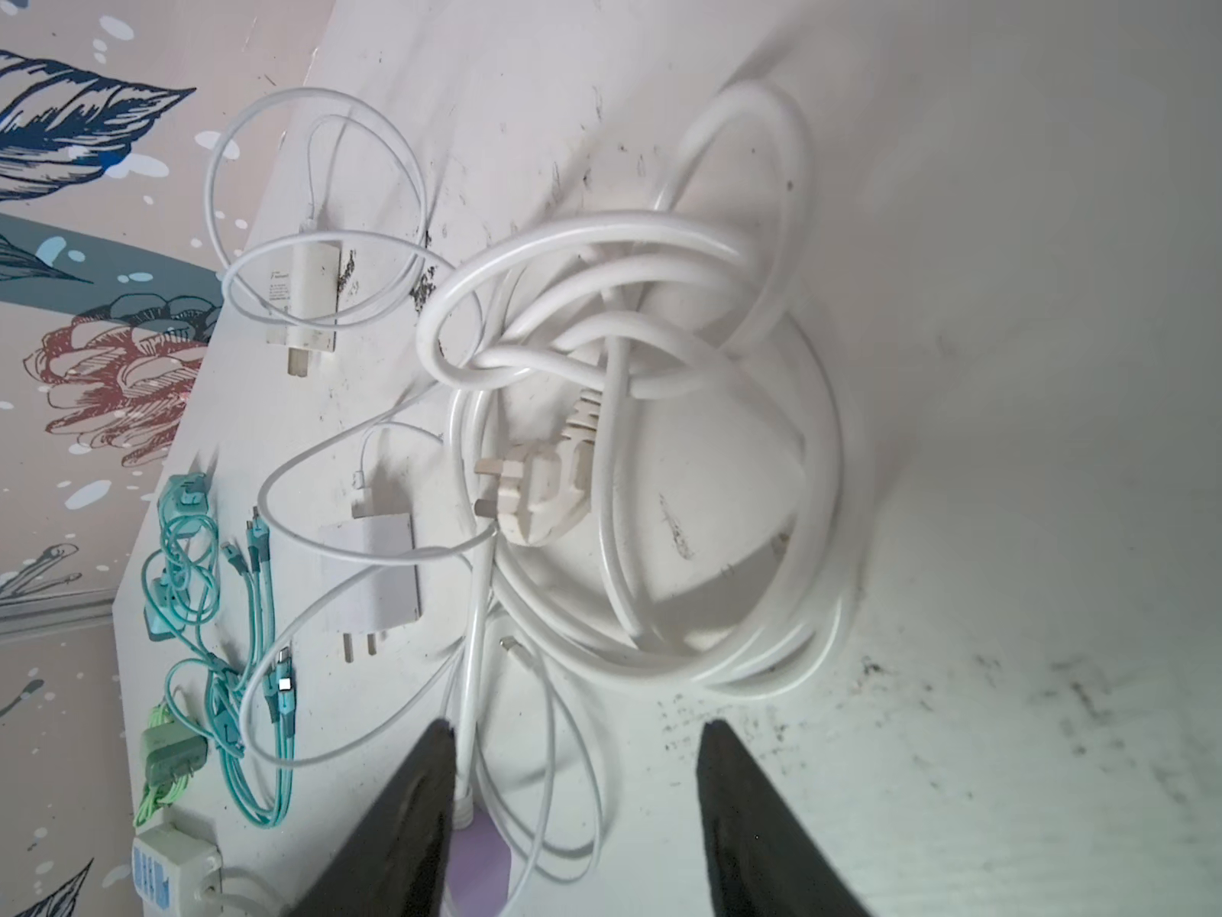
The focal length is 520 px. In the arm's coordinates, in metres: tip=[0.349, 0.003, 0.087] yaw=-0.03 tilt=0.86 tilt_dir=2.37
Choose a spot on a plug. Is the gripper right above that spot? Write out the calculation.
Plug: pixel (542, 501)
Spot straight below the gripper: (705, 666)
Error right in the picture ≈ -0.056 m
Error up in the picture ≈ 0.039 m
Picture right, in the arm's axes = (cos(yaw), sin(yaw)) = (cos(-0.03), sin(-0.03)) = (1.000, -0.030)
Picture up, in the arm's axes = (-sin(yaw), cos(yaw)) = (0.030, 1.000)
Move = error right * picture right + error up * picture up = -0.056 * (1.000, -0.030) + 0.039 * (0.030, 1.000) = (-0.055, 0.041) m
New position = tip + move = (0.349, 0.003) + (-0.055, 0.041) = (0.294, 0.044) m
Distance to move = sqrt((-0.055)^2 + 0.041^2) = 0.069 m
Lined up (within 0.02 m)? 0.069 >= 0.02, so no
